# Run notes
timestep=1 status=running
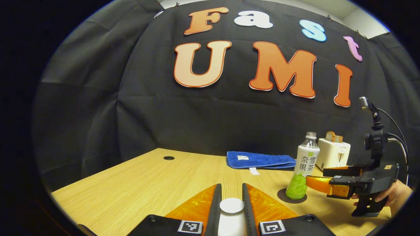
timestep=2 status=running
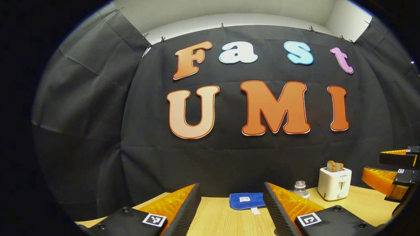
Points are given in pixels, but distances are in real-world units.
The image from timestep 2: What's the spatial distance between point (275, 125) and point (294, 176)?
12.5 inches

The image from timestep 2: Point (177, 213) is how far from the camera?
2.9 inches

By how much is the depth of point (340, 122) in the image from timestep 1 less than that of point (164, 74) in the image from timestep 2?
14.7 inches

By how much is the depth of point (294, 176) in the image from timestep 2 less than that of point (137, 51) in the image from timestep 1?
4.3 inches

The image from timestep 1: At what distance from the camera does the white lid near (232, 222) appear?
2.8 inches

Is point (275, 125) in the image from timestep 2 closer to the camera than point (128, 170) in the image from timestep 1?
no

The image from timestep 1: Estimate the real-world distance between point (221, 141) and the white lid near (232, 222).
23.8 inches

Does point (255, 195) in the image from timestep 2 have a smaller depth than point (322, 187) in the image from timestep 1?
no

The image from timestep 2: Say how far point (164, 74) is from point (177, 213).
36.8 inches

